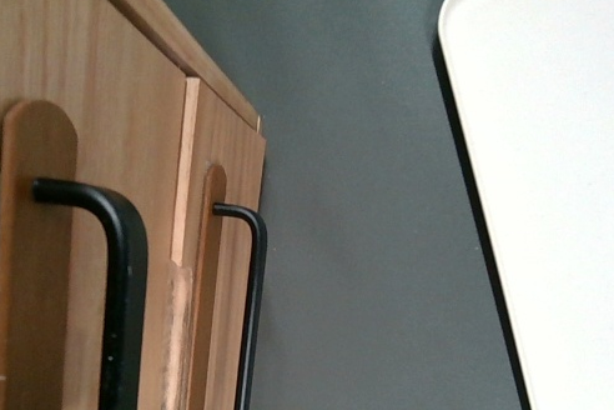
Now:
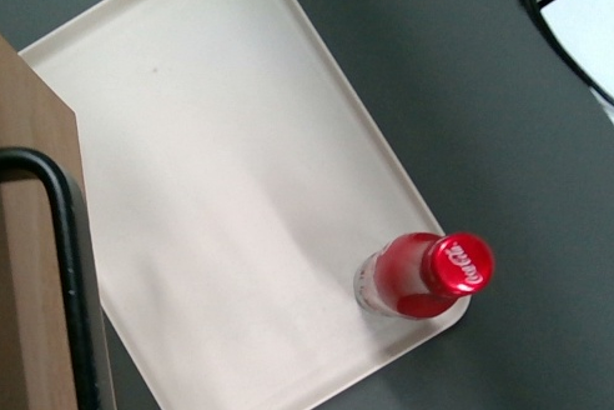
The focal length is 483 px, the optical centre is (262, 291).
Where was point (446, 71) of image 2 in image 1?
out of view
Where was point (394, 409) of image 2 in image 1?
out of view
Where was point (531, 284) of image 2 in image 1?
out of view
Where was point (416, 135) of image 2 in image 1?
out of view
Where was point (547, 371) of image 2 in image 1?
out of view
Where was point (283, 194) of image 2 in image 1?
out of view
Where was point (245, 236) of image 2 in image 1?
out of view
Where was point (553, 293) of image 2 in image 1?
out of view
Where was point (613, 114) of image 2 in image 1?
out of view
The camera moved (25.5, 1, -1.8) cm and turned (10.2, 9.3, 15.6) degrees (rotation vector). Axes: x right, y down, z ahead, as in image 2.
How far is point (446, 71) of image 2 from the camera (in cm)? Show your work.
In image 1: out of view, so can't triangulate
Depth by eye ≈ 40.5 cm
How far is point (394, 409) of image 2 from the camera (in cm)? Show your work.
In image 1: out of view, so can't triangulate
Depth by eye ≈ 39.9 cm
